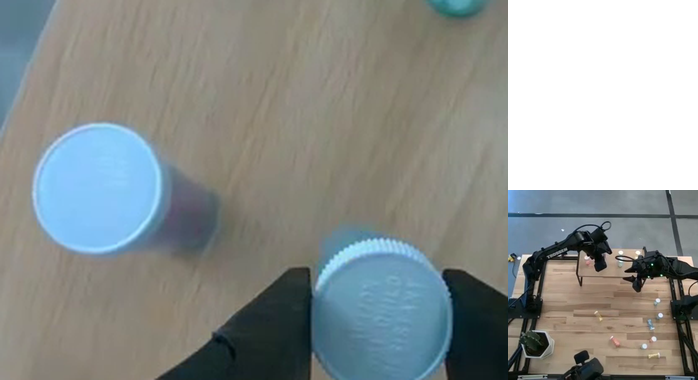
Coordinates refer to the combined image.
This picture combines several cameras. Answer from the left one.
Prompt: How far from the camera would you say the blue bottle at (381, 312) is? Use inches.
Response: 3.5

Prompt: Between the red bottle at (106, 195) and the point at (101, 7), what's closest to the camera?
Response: red bottle at (106, 195)

Prompt: Find the distance between the point at (218, 171) and the camera. Use inches.
Response: 6.8

